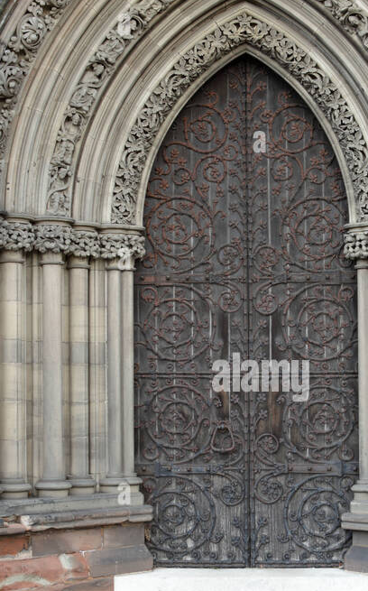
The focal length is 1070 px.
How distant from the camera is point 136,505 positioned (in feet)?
27.8

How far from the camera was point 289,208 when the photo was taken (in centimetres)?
906

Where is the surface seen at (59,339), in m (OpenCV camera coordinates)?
(-0.97, 0.35, 8.47)

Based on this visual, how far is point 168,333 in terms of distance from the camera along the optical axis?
9009 millimetres

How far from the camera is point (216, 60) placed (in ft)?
30.0

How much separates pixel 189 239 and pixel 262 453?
1.90 m

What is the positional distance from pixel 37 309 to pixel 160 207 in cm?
142

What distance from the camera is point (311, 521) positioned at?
28.6ft

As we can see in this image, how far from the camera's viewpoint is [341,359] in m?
8.93

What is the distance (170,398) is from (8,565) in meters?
2.00

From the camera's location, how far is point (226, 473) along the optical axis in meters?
8.82

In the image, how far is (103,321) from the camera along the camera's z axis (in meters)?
8.68

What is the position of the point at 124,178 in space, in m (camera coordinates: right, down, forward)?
(-0.47, -0.93, 8.84)

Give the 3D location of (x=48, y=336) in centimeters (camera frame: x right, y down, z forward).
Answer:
(-106, 32, 845)

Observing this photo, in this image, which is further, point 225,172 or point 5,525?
point 225,172

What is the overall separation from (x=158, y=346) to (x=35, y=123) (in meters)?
2.02

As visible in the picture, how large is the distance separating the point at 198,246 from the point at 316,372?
1439mm

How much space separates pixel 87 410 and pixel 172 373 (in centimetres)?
82

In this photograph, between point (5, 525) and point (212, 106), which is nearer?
point (5, 525)

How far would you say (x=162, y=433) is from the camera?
8.92m
